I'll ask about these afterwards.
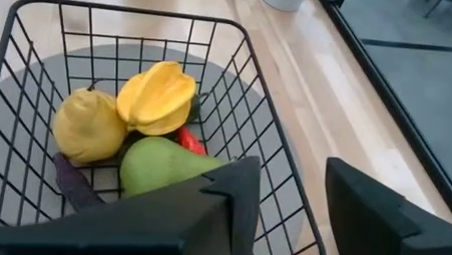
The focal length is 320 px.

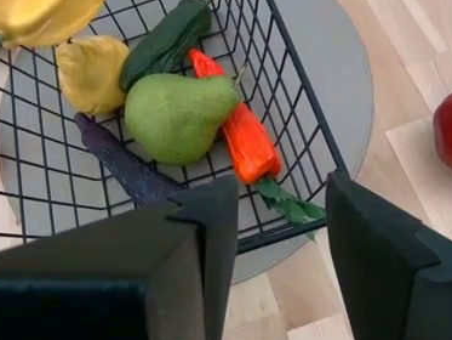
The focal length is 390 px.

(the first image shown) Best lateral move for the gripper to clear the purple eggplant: right.
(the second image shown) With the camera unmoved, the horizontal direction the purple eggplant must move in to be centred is right.
